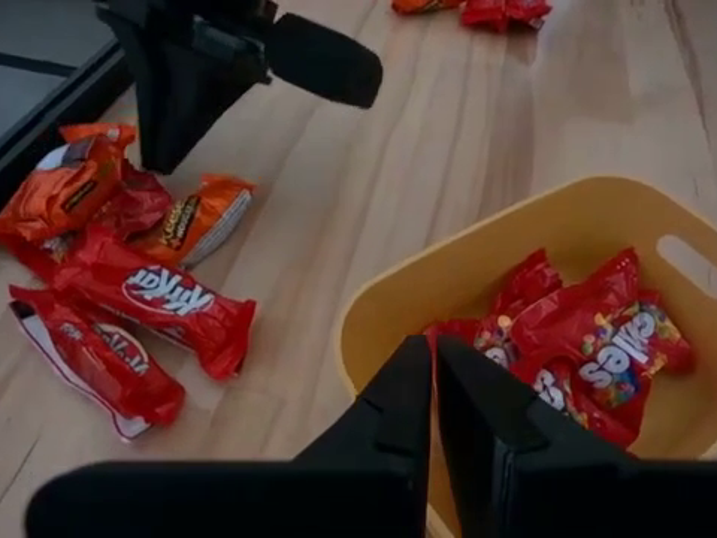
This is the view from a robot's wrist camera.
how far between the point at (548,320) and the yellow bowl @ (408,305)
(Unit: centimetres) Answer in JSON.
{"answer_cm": 5.6}
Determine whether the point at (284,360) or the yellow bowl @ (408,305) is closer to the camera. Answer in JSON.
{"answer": "yellow bowl @ (408,305)"}
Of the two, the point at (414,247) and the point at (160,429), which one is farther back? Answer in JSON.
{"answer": "point at (414,247)"}
